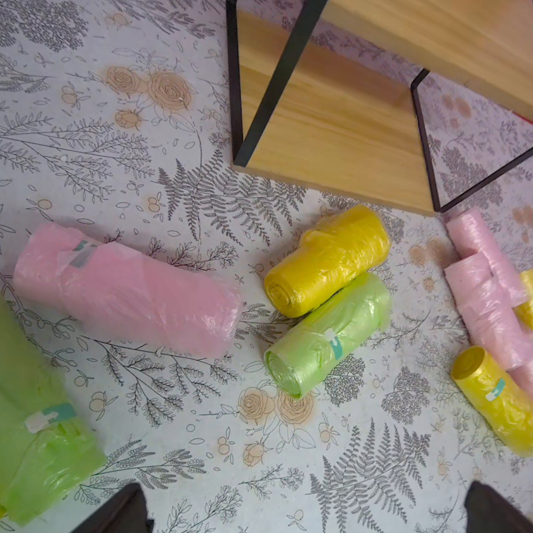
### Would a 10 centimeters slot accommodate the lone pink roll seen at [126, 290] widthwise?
yep

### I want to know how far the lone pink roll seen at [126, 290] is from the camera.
22.1 centimeters

